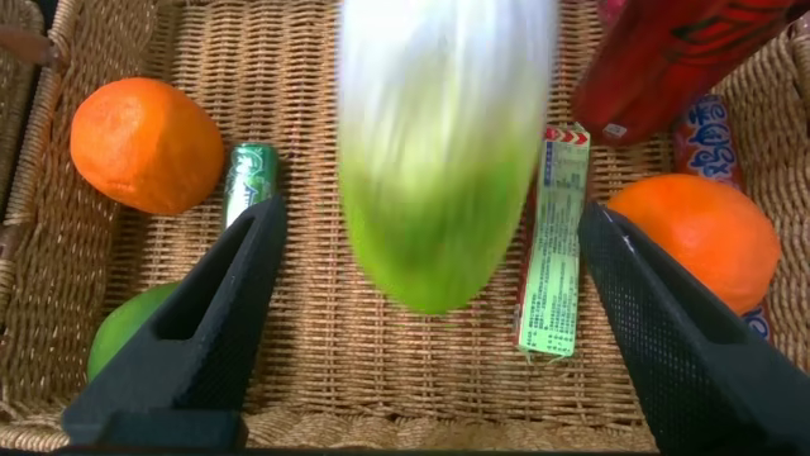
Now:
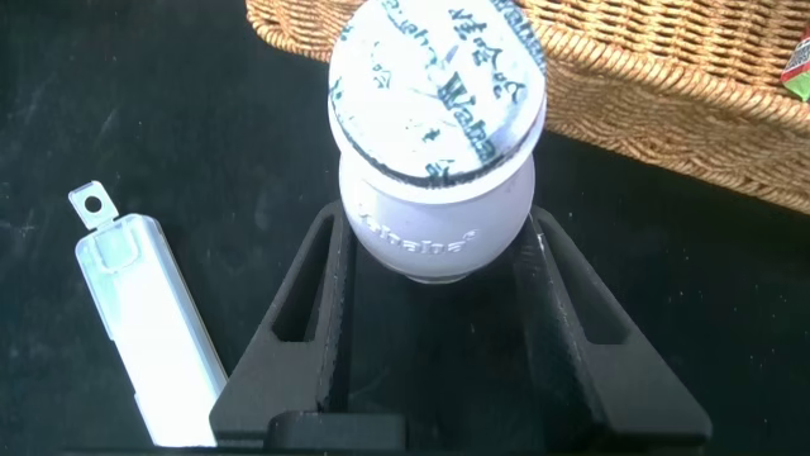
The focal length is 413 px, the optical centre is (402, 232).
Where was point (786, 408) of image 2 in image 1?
out of view
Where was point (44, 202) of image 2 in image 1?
out of view
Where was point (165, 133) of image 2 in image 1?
out of view
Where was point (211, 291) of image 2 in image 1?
out of view
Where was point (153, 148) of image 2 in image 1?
out of view
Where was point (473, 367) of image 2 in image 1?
out of view
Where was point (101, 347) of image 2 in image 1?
out of view
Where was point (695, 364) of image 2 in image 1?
out of view
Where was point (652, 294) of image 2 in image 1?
out of view
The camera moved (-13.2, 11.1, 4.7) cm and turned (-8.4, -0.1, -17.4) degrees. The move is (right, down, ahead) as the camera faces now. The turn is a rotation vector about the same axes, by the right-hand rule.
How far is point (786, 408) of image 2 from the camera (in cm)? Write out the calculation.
In image 1: out of view, so can't triangulate
Depth by eye ~ 18.4 cm
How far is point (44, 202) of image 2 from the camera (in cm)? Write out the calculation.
In image 1: out of view, so can't triangulate
Depth by eye ~ 20.5 cm
